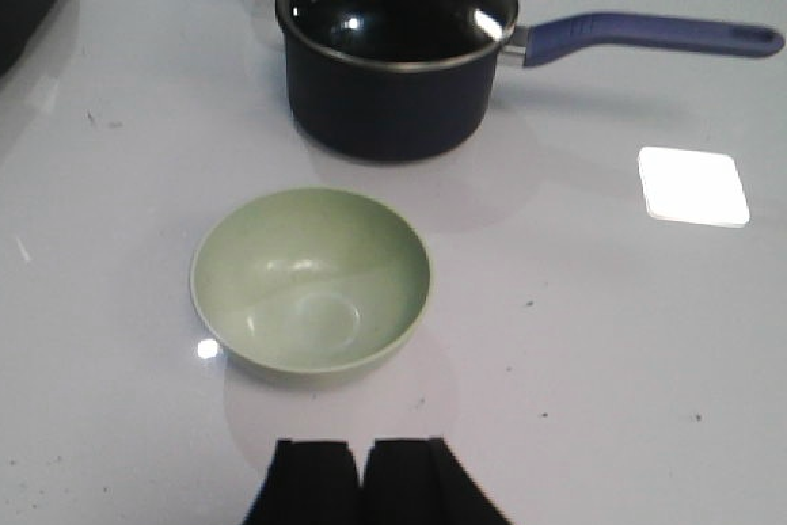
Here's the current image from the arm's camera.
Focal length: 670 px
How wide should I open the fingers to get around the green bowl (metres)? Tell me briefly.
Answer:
Roughly 0.135m.
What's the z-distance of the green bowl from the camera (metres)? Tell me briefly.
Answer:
It's 0.446m away.
